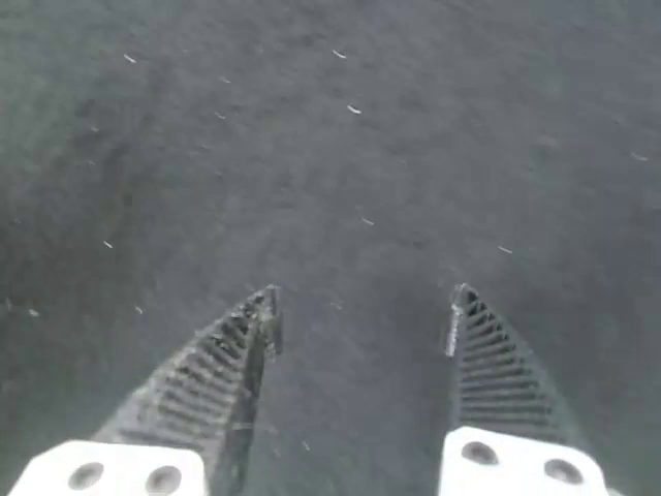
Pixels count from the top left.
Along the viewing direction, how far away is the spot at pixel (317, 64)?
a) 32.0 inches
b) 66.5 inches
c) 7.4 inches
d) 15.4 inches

c)

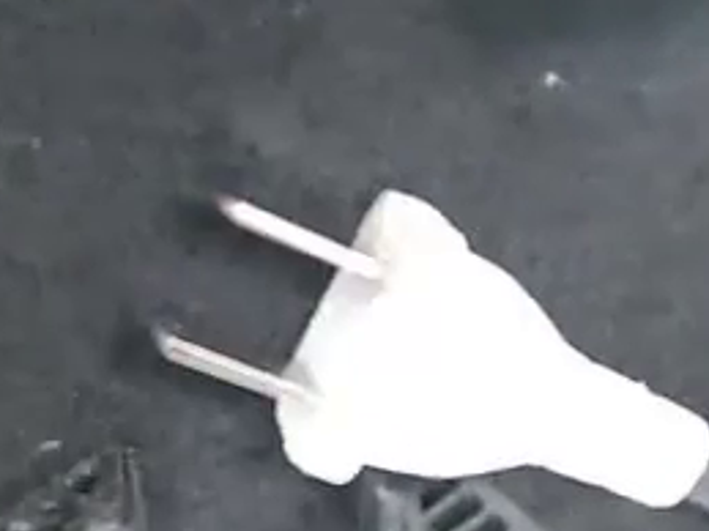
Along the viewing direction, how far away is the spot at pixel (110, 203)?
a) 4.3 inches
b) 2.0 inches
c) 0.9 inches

a)

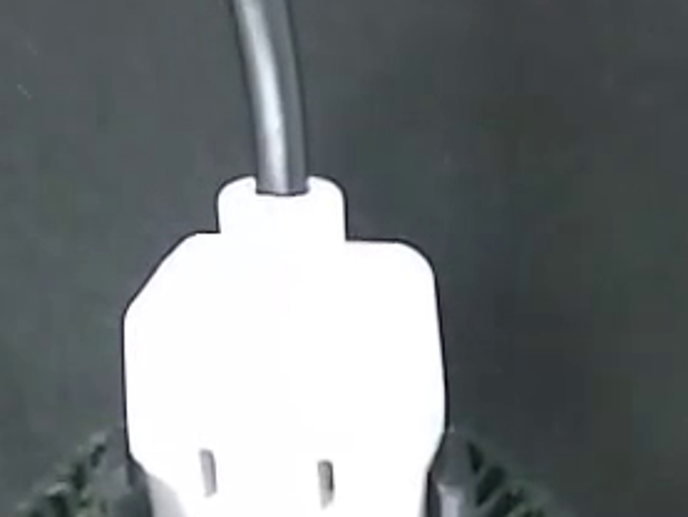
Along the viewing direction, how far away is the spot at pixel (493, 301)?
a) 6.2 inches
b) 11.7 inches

a)

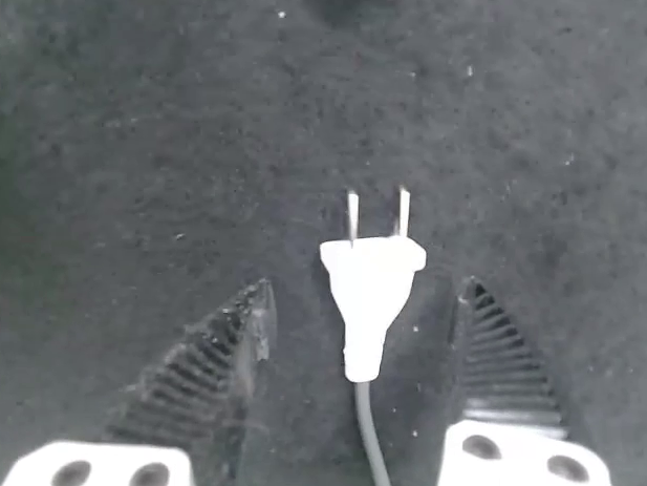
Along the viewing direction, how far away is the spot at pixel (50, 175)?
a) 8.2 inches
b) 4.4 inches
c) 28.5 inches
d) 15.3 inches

b)

